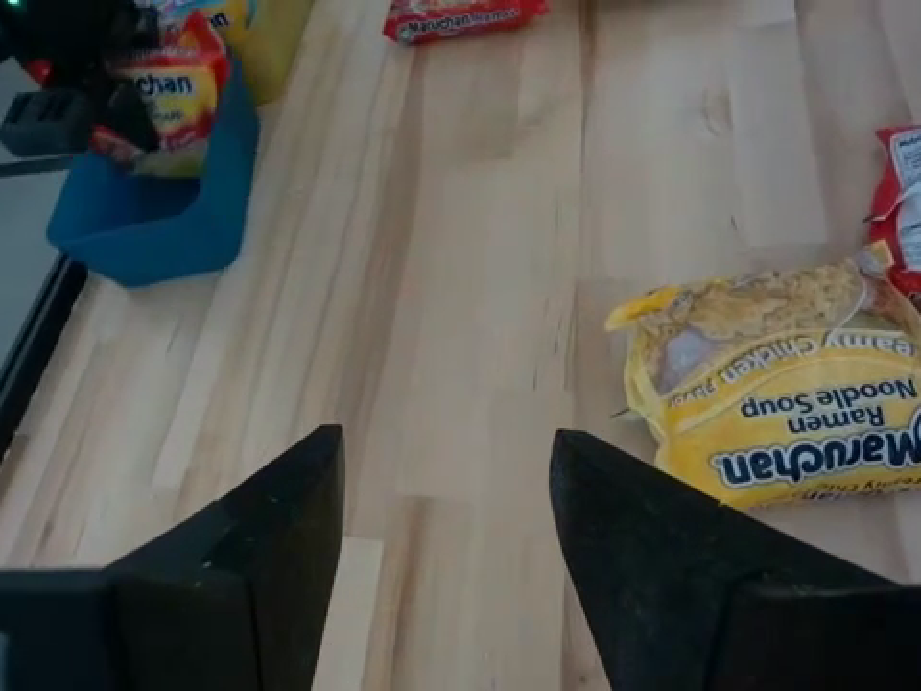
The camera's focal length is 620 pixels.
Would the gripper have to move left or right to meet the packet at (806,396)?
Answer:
Right
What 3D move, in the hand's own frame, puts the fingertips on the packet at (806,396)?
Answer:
162 mm to the right / 52 mm down / 144 mm forward
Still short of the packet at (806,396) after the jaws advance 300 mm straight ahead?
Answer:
No
